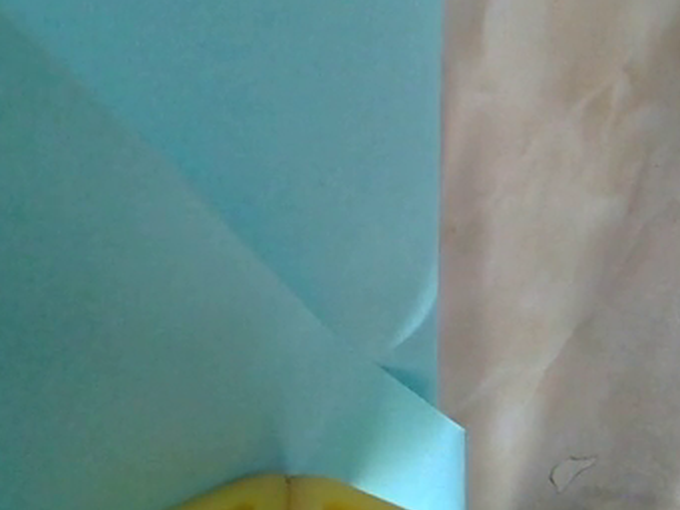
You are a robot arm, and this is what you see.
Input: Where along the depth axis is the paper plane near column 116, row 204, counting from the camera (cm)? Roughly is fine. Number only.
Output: 7
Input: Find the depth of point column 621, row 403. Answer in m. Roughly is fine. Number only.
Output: 0.16
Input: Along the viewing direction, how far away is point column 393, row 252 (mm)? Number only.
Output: 100
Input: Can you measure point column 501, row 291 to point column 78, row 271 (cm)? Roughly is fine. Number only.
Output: 7
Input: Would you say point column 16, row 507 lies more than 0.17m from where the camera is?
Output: no
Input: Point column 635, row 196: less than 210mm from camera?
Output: yes
